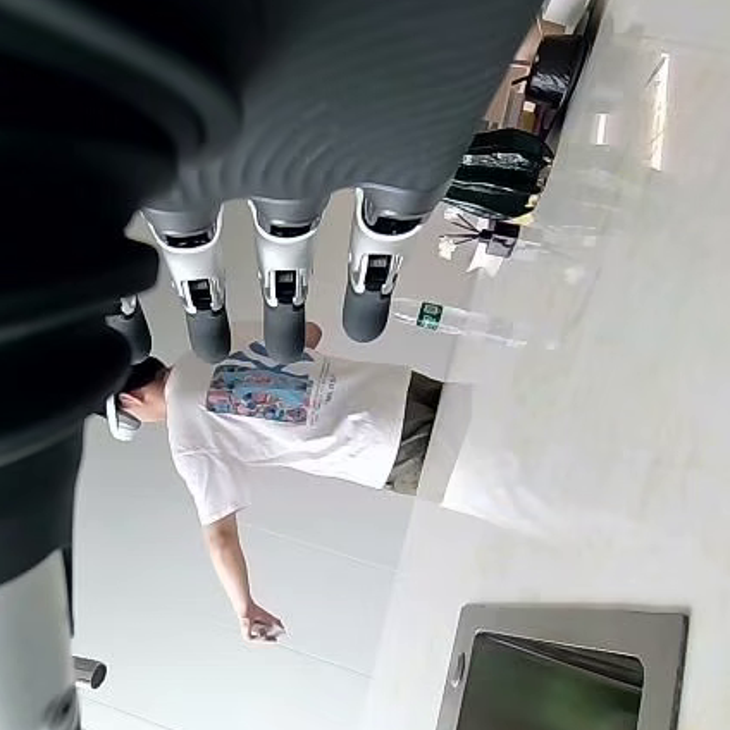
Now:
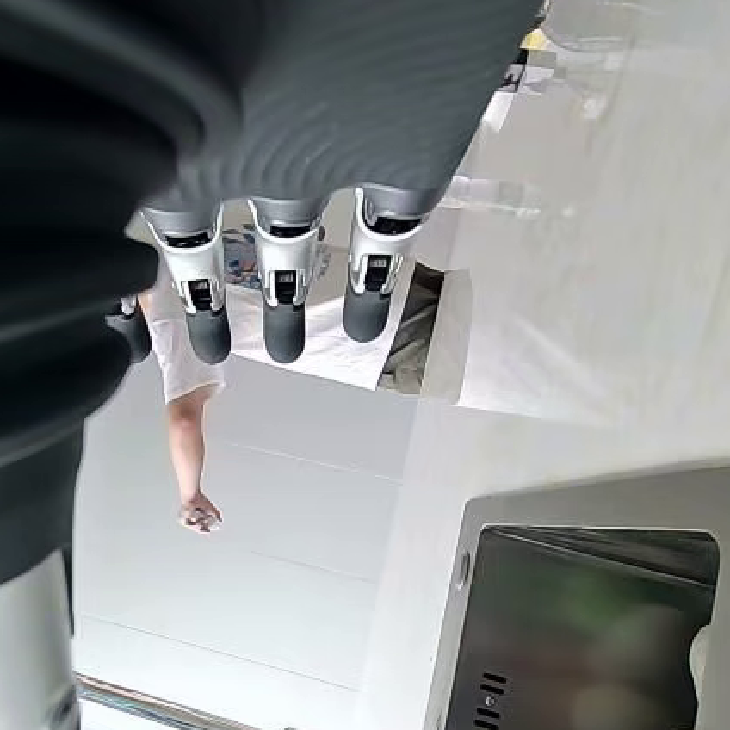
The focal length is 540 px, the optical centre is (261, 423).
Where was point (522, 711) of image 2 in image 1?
out of view
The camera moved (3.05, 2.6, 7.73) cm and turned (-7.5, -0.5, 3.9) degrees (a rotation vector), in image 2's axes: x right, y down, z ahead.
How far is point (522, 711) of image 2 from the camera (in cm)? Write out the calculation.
In image 1: out of view, so can't triangulate
Depth ≈ 43.6 cm
